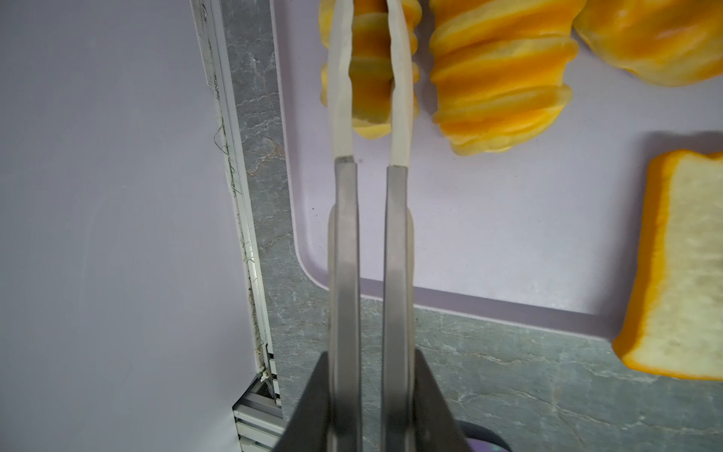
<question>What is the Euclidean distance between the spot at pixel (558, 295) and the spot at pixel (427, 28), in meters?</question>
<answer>That's roughly 0.181 m.</answer>
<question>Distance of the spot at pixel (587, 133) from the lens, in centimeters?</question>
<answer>That's 14.1 cm.</answer>
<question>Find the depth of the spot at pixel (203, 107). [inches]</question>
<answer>It's about 9.9 in away.</answer>
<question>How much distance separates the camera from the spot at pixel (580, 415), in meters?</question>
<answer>It's about 0.190 m away.</answer>
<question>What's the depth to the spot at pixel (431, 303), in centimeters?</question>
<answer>Roughly 19.6 cm from the viewpoint.</answer>
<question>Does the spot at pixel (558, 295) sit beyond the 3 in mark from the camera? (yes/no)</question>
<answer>Yes.</answer>
